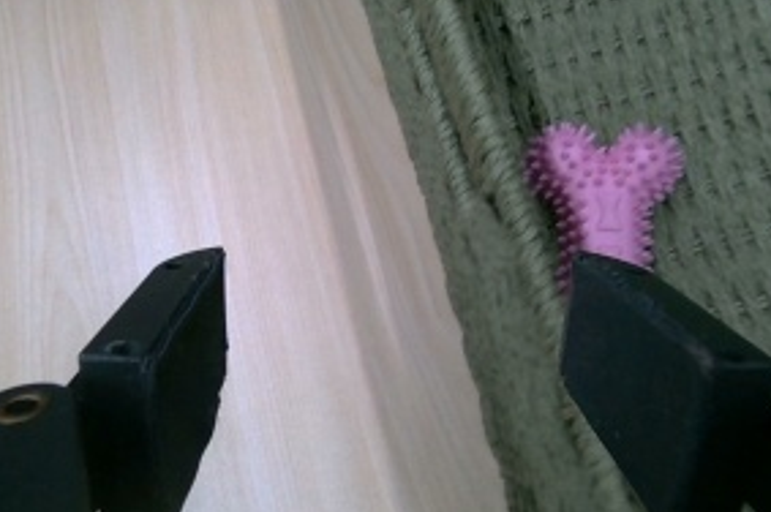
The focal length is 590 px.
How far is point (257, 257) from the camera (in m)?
0.264
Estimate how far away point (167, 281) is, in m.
0.088
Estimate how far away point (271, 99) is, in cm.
28.4
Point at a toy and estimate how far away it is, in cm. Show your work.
Position in the image: (608, 183)
Opposite edges: (553, 209), (682, 175)
Apparent span = √((682 - 553)² + (209 - 175)²) = 133 px
Physical span ≈ 5.0 cm
Distance from the camera = focal length × physical span / apparent span = 590 × 5.0 / 133 = 22.2 cm
